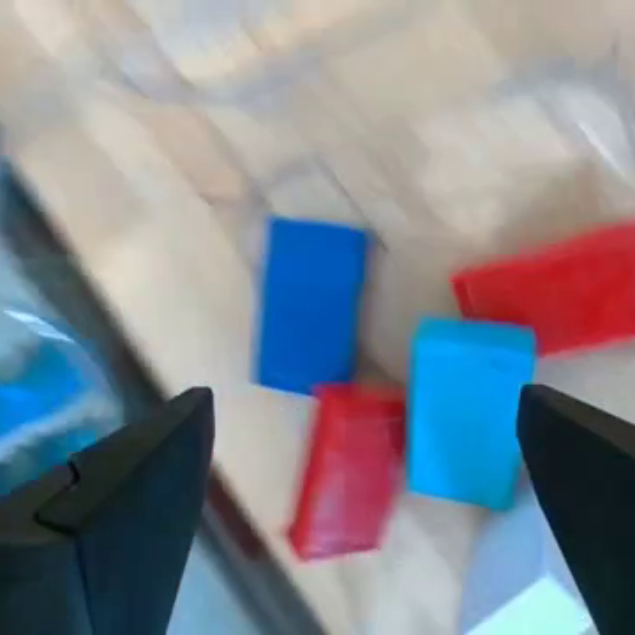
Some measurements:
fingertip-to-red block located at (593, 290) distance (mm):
93
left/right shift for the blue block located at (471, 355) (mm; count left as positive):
-34
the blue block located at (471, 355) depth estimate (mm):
167
